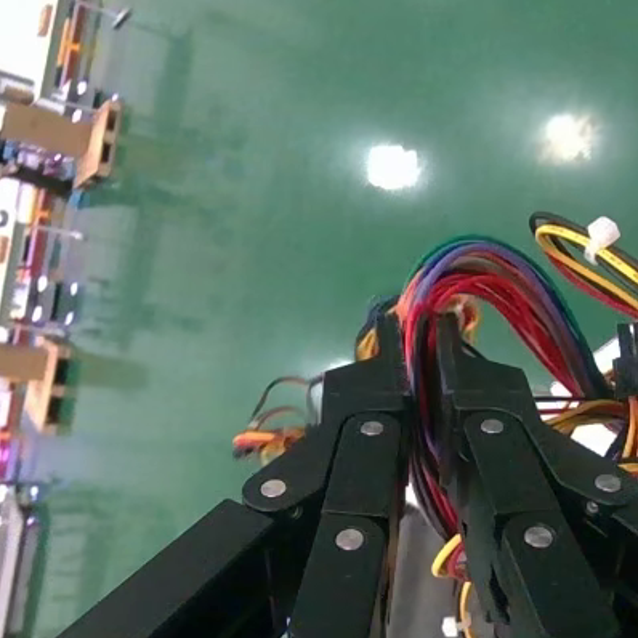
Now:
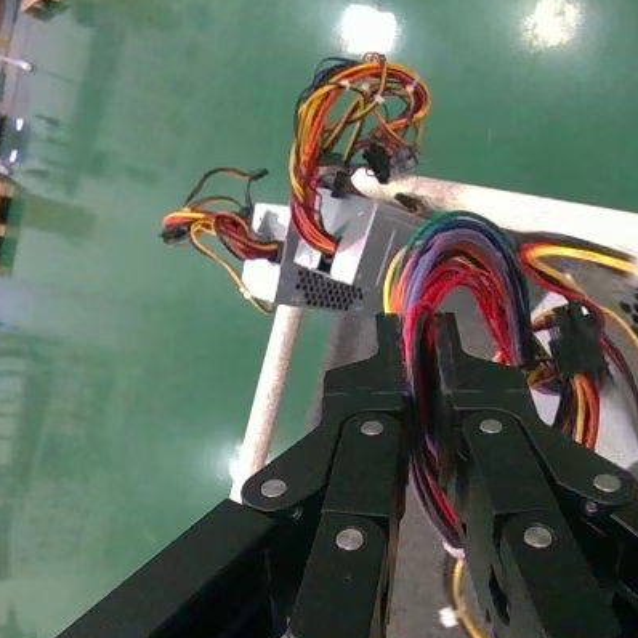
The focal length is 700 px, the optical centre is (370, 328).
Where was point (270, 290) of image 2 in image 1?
hidden
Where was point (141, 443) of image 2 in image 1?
hidden
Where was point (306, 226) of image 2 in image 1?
hidden
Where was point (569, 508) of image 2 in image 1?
on the gripper
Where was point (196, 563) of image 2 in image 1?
on the gripper
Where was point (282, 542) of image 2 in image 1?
on the gripper
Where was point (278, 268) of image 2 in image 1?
hidden
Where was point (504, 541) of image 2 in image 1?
on the gripper
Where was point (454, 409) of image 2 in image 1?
on the gripper
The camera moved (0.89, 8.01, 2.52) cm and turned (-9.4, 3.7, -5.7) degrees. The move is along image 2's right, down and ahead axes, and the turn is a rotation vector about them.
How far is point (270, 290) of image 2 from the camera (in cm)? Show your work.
Match in image 1: hidden, so can't triangulate
Depth ~ 58.6 cm
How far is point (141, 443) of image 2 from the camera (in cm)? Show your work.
Match in image 1: hidden, so can't triangulate
Depth ~ 324.3 cm
